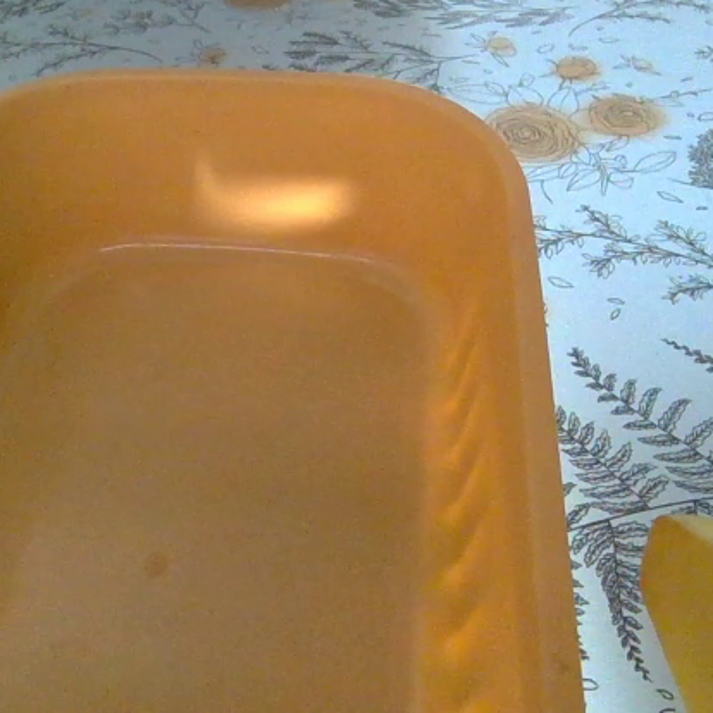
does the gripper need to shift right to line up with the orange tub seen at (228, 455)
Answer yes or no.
no
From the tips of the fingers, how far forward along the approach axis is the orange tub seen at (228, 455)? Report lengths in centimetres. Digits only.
7.9
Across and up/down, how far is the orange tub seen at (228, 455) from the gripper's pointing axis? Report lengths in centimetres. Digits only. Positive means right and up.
(-2.1, -4.5)
